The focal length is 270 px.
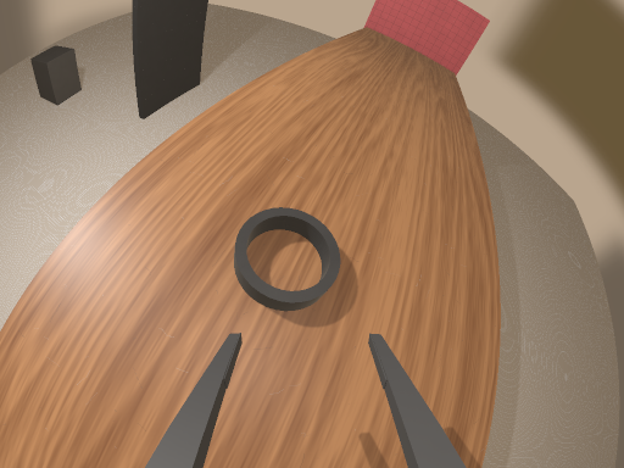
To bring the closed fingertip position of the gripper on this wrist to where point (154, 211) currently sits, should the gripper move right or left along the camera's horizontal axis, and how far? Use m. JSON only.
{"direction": "left", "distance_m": 0.158}

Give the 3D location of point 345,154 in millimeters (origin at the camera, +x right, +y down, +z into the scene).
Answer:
(48, -115, 381)

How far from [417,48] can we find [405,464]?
59.69 inches

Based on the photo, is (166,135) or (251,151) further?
(166,135)

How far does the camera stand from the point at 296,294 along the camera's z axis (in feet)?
0.719

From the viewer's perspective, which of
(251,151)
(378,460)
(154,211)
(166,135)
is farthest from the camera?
(166,135)

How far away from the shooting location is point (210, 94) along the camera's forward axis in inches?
72.05

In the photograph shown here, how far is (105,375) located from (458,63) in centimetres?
159.0

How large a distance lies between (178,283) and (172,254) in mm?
30

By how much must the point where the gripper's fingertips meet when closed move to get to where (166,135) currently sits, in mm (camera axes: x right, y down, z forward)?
(-912, -666, 1352)

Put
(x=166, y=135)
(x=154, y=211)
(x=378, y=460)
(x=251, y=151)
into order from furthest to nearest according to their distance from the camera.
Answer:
(x=166, y=135) > (x=251, y=151) > (x=154, y=211) > (x=378, y=460)

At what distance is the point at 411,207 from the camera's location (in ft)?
1.179

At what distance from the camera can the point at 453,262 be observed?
32.8cm

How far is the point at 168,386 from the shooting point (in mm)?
168

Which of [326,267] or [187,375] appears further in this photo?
[326,267]

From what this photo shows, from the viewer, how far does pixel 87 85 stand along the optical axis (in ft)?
5.111

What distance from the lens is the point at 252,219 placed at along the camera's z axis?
9.69 inches

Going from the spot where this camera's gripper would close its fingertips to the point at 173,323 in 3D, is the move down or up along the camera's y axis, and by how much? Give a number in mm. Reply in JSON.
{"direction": "down", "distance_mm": 24}

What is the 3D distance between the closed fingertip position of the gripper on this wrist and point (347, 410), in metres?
0.130

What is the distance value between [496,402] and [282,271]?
1.670m

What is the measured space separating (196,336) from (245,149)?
23.3cm

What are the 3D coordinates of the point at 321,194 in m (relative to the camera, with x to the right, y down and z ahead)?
(0.011, -0.047, 0.322)

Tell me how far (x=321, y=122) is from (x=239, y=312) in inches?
12.59

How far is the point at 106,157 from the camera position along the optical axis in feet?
4.121

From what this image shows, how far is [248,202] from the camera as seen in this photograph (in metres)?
0.285

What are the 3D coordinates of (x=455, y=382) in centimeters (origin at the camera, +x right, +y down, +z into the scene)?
(15.3, 15.8, 23.5)

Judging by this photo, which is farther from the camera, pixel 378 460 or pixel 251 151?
pixel 251 151
